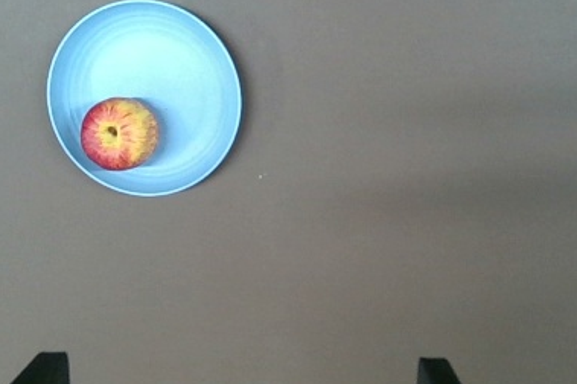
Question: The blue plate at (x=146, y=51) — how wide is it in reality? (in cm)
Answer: 19.8 centimeters

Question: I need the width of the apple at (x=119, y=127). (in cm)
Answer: 7.4 centimeters

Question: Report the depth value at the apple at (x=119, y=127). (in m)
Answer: 0.565 meters

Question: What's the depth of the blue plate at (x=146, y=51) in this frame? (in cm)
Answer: 60.2 centimeters

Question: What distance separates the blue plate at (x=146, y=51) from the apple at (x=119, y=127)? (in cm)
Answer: 9.0 centimeters

